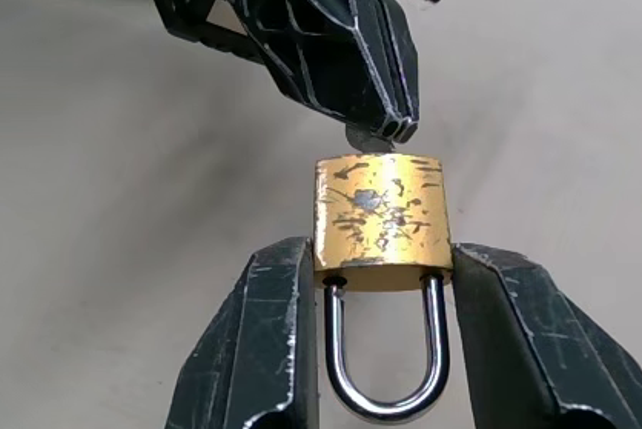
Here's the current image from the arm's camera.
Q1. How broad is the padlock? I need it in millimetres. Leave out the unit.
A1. 20

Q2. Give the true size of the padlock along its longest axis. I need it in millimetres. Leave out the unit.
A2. 47

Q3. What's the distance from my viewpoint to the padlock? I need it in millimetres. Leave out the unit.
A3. 102

